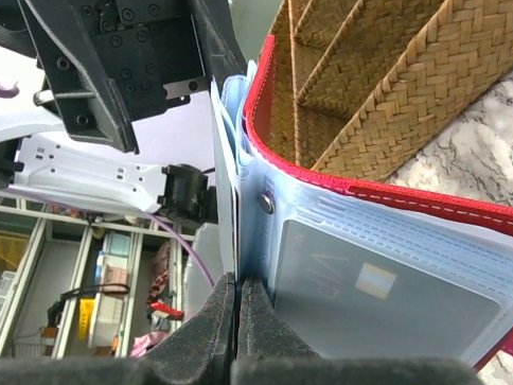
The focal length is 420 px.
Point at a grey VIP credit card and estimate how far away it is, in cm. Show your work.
Location: (357, 304)
Endpoints: (277, 275), (465, 351)
Span in the image = sqrt((465 - 277)^2 + (351 - 275)^2) = 203 px
Actual span: about 5.8 cm
Depth = focal length * actual span / span in the image = 420 * 5.8 / 203 = 12.0 cm
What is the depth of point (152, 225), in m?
2.927
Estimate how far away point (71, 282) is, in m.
2.601
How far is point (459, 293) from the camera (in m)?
0.106
